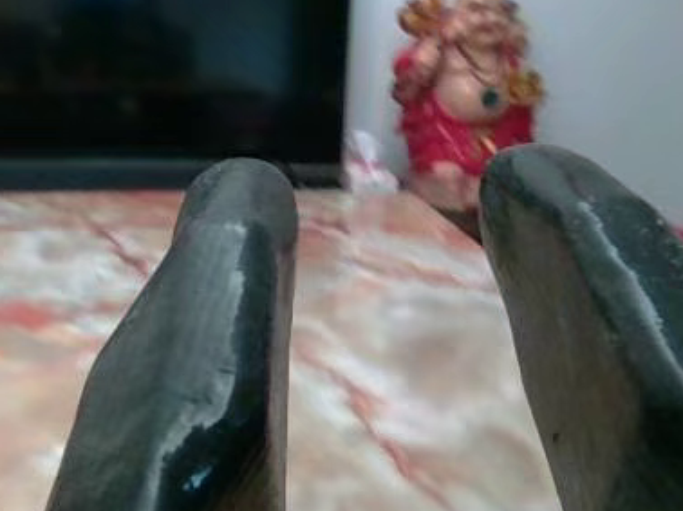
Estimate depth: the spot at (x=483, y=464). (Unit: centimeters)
About 38.1 cm
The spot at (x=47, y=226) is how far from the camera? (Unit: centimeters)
About 72.0 cm
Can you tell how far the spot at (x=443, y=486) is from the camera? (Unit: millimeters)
About 362 mm
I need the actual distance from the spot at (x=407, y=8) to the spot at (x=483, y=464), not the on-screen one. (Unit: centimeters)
About 121.3 cm
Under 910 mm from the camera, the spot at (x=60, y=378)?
Yes
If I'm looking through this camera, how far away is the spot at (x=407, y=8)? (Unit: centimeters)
About 143.4 cm
